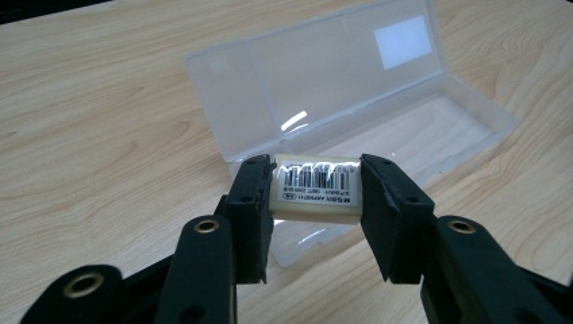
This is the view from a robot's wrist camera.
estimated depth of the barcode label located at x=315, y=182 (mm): 92
